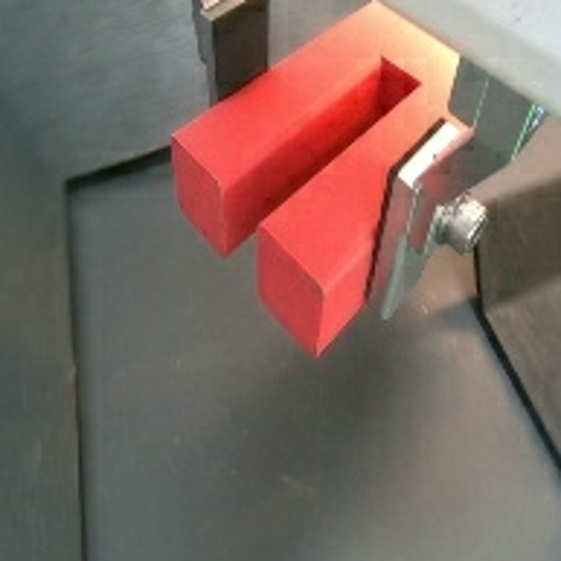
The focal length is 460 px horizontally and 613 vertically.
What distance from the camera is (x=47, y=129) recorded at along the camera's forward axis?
27.5 centimetres

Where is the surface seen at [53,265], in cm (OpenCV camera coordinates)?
(-12.2, -0.6, 24.3)

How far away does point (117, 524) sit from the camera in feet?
0.64

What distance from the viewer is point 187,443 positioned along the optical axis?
21.2 centimetres

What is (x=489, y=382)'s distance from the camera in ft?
0.73

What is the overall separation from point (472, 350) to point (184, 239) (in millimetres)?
165

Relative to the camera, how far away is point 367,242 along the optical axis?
125 millimetres

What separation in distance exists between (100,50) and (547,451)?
293mm

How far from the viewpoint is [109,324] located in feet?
0.80

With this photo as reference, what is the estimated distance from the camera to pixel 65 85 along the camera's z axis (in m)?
0.28

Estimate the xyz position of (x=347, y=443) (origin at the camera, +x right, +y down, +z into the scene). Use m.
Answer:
(0.031, 0.057, 0.211)

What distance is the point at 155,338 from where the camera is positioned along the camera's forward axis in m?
0.24

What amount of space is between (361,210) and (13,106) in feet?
0.78

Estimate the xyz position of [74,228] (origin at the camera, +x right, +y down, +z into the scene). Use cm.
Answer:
(-12.5, -2.4, 27.5)

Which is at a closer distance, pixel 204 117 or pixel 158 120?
pixel 204 117

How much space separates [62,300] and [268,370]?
0.367 feet

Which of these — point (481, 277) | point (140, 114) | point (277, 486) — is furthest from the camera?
point (140, 114)

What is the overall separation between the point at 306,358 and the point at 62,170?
0.574ft

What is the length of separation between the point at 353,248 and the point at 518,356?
0.14 meters

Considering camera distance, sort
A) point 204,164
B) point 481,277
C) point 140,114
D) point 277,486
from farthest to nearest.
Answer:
point 140,114
point 481,277
point 277,486
point 204,164

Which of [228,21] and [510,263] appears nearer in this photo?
[228,21]

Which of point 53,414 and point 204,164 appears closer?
point 204,164

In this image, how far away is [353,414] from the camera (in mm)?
217
